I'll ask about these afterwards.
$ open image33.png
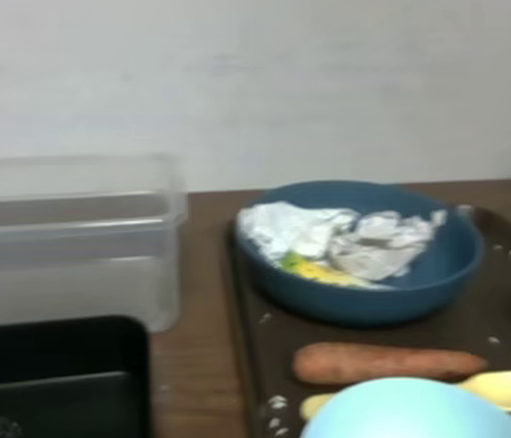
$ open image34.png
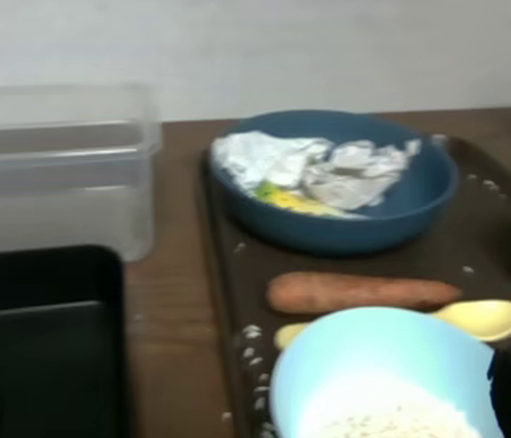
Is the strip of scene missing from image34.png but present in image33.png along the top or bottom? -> top
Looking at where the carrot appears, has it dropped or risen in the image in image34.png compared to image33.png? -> risen
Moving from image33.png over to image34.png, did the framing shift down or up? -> down
